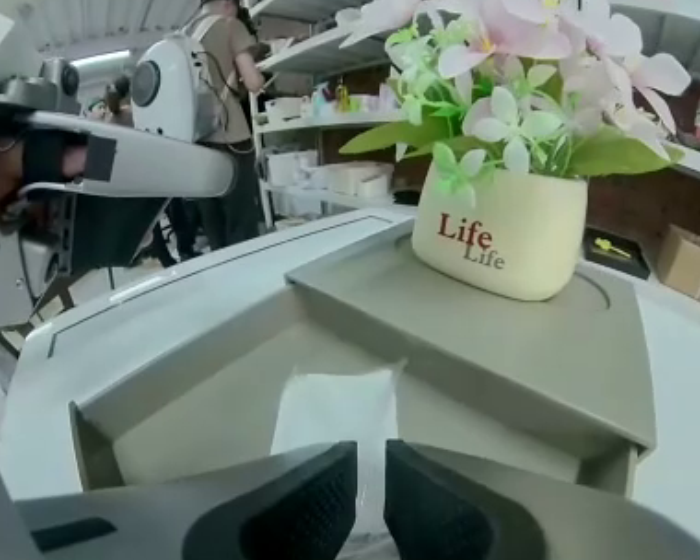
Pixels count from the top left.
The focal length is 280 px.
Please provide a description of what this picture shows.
A dark two-fingered gripper is positioned over a translucent white packet in a shallow recessed tray, beside a potted arrangement of flowers, with robotic equipment, people and stocked shelves in the background.
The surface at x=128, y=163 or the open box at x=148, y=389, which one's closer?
The surface at x=128, y=163
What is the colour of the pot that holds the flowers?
The pot is pale cream-yellow.
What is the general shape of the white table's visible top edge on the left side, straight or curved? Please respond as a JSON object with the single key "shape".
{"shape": "curved"}
